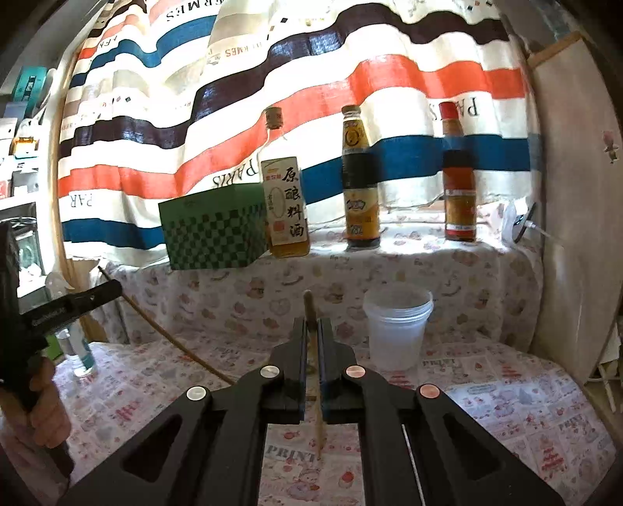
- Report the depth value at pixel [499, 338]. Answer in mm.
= 317
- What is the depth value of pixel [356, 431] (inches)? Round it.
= 8
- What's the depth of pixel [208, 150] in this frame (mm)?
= 408
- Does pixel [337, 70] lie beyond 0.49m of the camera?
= no
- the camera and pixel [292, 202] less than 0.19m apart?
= no
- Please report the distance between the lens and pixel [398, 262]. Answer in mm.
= 348
